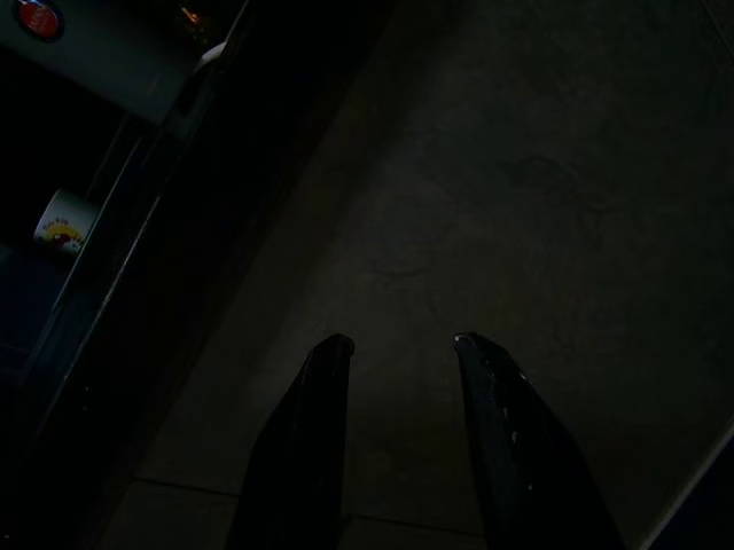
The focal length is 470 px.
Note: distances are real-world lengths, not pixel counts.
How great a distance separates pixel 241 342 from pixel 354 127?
16.9 cm

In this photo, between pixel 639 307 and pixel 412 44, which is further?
pixel 639 307

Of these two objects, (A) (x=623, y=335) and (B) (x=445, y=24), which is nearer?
(B) (x=445, y=24)

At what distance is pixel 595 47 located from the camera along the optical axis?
1.206 feet

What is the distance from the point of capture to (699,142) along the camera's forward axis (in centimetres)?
45.0

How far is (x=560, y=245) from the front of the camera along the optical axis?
42.3 cm

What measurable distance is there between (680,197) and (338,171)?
367 millimetres

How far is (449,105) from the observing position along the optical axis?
0.333 meters

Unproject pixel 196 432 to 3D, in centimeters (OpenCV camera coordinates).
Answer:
(-13.1, 11.6, 34.0)

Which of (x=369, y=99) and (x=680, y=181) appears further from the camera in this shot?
(x=680, y=181)

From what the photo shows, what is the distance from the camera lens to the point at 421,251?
36.3 cm

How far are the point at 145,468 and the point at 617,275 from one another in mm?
458

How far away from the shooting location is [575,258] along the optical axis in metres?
0.436

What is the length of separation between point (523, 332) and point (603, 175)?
0.161 m

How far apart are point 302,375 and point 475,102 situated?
0.302m

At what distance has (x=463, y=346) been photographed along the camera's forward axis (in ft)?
0.342

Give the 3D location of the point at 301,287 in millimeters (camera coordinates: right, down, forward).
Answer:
(-52, 8, 333)

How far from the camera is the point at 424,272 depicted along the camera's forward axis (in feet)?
1.218

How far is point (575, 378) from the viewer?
0.501m

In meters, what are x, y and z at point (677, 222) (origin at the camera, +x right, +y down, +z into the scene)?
(0.315, -0.055, 0.479)

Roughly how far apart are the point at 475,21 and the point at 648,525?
784 millimetres
